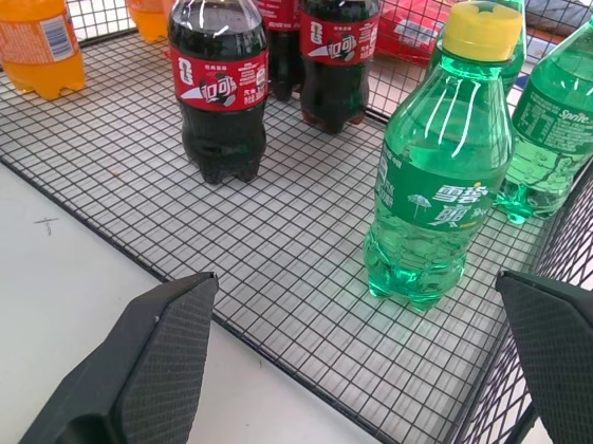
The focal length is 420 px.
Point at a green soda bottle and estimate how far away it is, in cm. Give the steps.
Location: (443, 170)
Opposite edges: (385, 132), (505, 172)
Span in pixels = √((505 − 385)² + (172 − 132)²) = 126 px
Real span ≈ 6.1 cm
Depth = focal length × real span / span in pixels = 420 × 6.1 / 126 = 20.3 cm
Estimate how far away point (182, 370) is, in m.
0.08
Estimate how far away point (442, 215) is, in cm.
20.7
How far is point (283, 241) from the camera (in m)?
0.29
